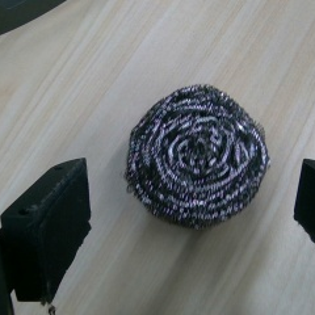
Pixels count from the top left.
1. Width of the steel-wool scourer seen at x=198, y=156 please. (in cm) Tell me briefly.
Somewhere near 5.6 centimeters.
